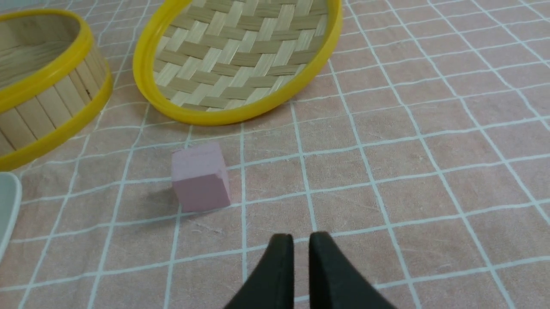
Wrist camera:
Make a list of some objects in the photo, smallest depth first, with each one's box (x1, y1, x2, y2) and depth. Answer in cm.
1. pink cube: [172, 142, 231, 212]; 26.3 cm
2. white bowl: [0, 172, 22, 262]; 29.6 cm
3. yellow woven basket: [0, 9, 113, 171]; 34.9 cm
4. yellow woven basket: [133, 0, 342, 125]; 42.2 cm

